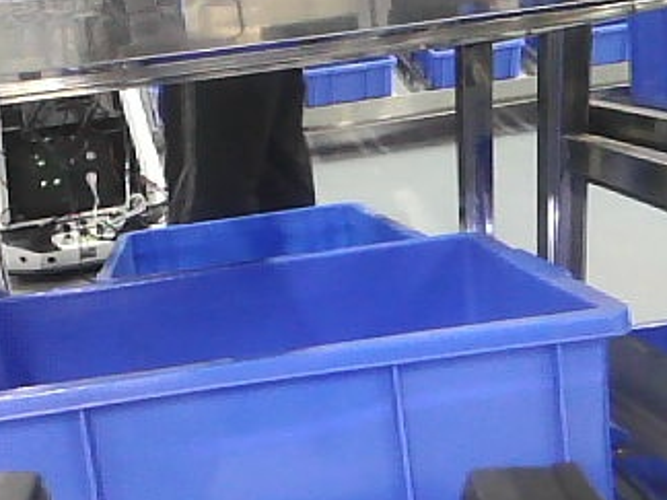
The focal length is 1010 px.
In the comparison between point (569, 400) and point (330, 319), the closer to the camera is point (569, 400).
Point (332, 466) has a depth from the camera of 24.6 inches.
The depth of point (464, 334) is 24.2 inches.
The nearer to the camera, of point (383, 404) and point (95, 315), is point (383, 404).
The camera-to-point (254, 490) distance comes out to 24.5 inches.
